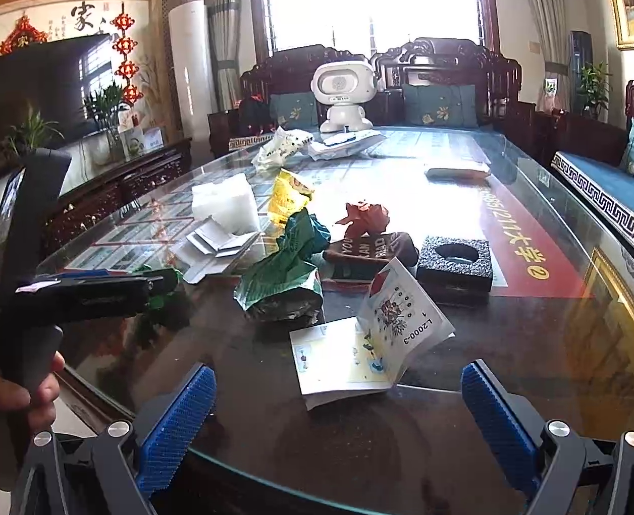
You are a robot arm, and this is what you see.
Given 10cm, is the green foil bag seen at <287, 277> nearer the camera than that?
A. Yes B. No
B. No
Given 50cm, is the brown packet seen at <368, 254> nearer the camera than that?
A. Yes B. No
A. Yes
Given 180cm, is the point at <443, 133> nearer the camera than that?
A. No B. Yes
B. Yes
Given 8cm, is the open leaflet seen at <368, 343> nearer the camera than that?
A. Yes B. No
B. No
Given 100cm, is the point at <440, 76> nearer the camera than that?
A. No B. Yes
A. No
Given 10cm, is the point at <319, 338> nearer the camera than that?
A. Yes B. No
B. No
